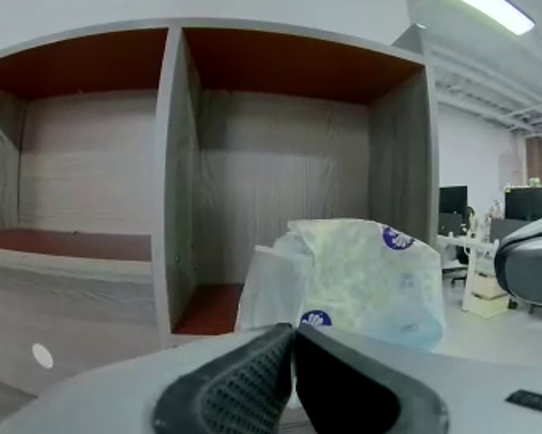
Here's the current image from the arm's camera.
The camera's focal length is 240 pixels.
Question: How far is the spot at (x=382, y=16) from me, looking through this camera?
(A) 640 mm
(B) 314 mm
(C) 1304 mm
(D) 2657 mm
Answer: B

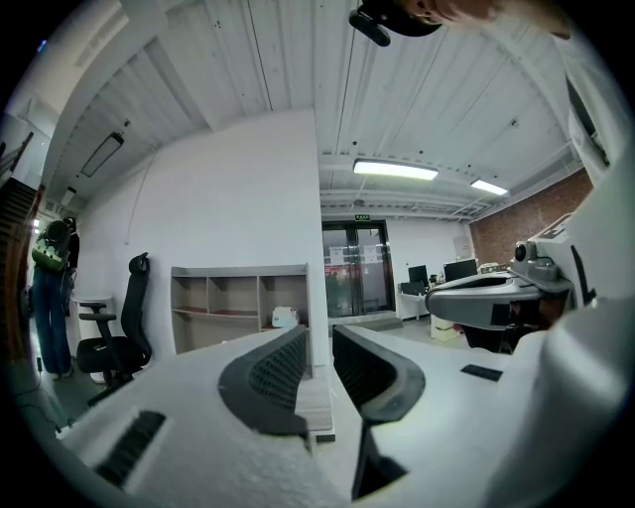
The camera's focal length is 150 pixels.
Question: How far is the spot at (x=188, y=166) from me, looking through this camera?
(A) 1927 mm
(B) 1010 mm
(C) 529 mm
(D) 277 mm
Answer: B

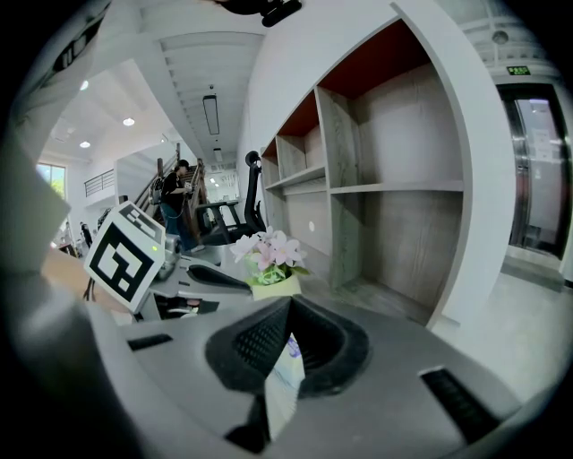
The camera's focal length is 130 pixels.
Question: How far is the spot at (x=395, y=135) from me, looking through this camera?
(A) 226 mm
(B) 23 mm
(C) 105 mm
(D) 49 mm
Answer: A

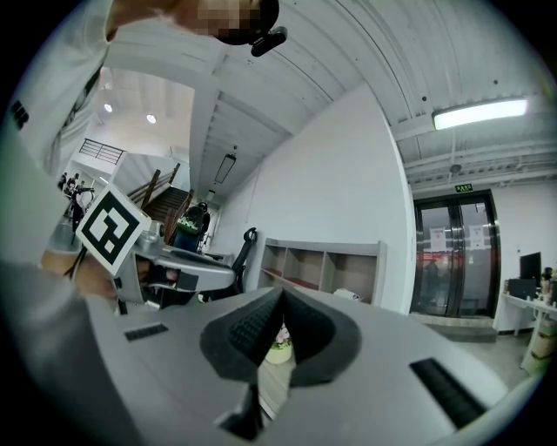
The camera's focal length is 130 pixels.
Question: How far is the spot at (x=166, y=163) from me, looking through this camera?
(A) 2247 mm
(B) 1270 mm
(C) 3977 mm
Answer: C

